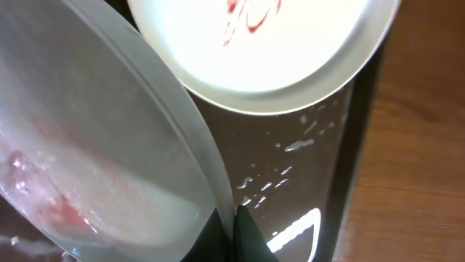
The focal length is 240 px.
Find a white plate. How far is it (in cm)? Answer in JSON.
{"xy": [318, 51], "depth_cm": 19.3}
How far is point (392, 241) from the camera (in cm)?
24.4
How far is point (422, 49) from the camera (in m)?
0.218
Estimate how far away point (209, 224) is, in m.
0.075
